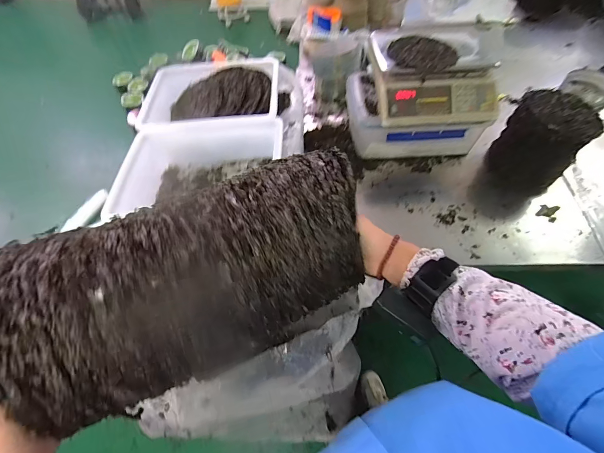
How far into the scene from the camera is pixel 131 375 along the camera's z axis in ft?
0.947

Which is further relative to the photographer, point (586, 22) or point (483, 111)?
point (586, 22)

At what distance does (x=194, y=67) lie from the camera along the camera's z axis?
982 millimetres

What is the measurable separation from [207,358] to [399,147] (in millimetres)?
931

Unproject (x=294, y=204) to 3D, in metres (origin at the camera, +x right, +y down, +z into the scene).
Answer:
(-0.008, -0.024, 0.339)

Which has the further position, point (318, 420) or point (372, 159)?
point (372, 159)

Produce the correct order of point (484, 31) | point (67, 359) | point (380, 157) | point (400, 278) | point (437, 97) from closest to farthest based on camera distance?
point (67, 359) < point (400, 278) < point (437, 97) < point (380, 157) < point (484, 31)

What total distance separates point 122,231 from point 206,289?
0.107 meters

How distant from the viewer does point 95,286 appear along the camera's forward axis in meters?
0.279

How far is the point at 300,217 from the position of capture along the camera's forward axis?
336 millimetres

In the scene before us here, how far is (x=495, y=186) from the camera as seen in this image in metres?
1.063

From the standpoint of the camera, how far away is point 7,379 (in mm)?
254

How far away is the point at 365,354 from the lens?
1341 mm

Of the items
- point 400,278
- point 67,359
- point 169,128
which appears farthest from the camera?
point 169,128

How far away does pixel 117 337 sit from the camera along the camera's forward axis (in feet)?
0.918

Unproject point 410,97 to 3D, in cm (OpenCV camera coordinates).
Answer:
(31.9, -37.8, 92.0)

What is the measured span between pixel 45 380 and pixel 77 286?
7.8 cm

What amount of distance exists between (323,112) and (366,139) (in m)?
0.340

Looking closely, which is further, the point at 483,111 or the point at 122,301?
the point at 483,111

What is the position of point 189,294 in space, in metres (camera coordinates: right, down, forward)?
(-0.106, 0.064, 0.295)

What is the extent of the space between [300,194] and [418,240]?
0.729 m

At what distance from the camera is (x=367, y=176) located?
3.479 ft

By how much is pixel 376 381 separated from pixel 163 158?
45.62 inches
